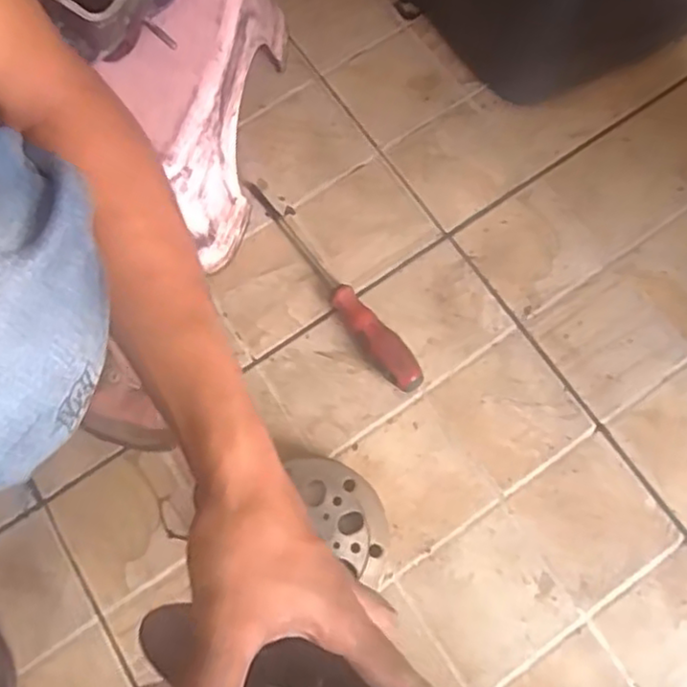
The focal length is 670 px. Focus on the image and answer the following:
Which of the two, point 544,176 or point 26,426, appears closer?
point 26,426

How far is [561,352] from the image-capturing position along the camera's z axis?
0.564m

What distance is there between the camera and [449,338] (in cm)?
56.5

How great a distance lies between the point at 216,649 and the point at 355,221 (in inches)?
15.67

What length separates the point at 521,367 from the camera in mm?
560

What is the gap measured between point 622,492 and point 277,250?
344 mm

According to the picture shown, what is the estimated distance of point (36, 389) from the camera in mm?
185

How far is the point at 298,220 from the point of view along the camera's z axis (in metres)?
0.592

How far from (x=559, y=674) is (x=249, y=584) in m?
0.325

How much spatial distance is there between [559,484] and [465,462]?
0.243ft

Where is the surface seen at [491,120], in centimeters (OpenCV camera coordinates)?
(13.8, -21.1, 61.2)

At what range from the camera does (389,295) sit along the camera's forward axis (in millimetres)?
574

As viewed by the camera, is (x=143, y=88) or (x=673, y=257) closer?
(x=143, y=88)

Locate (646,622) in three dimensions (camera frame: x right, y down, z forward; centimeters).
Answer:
(22.2, 20.3, 51.6)

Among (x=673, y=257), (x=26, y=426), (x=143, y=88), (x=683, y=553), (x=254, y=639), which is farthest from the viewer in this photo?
(x=673, y=257)

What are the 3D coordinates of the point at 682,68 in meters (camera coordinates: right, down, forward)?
(0.324, -0.264, 0.622)

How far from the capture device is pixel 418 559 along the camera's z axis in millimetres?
529

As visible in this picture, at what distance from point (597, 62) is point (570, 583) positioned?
51.2cm

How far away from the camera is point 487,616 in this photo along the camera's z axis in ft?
1.706

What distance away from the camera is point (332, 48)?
634mm

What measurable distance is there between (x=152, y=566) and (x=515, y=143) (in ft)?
1.559

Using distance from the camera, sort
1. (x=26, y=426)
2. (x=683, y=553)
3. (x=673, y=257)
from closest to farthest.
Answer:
1. (x=26, y=426)
2. (x=683, y=553)
3. (x=673, y=257)
